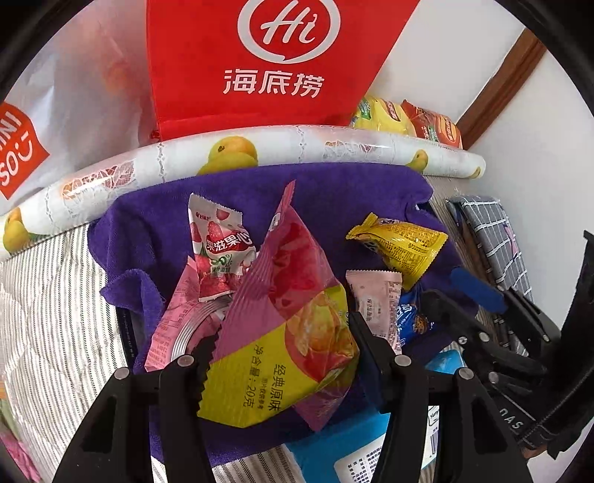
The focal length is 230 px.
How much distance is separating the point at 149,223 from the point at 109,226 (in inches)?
1.43

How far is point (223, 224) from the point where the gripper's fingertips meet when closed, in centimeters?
9.1

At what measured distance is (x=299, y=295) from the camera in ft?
0.310

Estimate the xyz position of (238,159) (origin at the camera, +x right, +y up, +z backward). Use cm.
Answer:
(-4.5, 8.2, -17.3)

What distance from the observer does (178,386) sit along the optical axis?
0.061 meters

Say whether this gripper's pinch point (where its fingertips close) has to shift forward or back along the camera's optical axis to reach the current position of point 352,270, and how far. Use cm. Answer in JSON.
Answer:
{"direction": "forward", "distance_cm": 6.7}

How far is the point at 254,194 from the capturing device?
19.6 centimetres

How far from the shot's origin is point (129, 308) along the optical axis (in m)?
0.125

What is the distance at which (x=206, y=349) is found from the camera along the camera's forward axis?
0.084 m

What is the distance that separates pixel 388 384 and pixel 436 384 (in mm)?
20

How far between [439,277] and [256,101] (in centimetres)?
27.2

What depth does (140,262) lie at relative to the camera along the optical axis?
0.144m

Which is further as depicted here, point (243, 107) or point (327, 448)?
point (243, 107)

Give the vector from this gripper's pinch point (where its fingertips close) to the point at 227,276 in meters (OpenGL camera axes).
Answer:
(-0.042, 0.023, -0.015)

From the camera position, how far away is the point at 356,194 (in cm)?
23.3

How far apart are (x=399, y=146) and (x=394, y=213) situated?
88 mm

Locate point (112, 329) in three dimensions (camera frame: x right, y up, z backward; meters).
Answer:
(-0.149, -0.059, -0.138)

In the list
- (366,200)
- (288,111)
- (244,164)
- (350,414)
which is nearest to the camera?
(350,414)

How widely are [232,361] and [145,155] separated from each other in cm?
16.6

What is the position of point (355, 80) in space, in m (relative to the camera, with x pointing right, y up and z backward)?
(0.065, 0.186, -0.178)

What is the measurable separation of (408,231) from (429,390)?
0.153m

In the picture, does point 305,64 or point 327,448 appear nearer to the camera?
point 327,448

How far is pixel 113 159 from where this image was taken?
0.132 m

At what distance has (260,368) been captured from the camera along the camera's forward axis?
0.077m

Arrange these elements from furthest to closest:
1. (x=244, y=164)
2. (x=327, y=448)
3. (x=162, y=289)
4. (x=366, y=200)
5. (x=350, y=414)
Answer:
(x=366, y=200) → (x=244, y=164) → (x=162, y=289) → (x=350, y=414) → (x=327, y=448)

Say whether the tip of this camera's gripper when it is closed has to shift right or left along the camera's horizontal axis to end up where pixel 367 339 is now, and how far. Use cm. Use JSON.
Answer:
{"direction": "right", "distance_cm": 3.2}

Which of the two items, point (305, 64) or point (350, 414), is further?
point (305, 64)
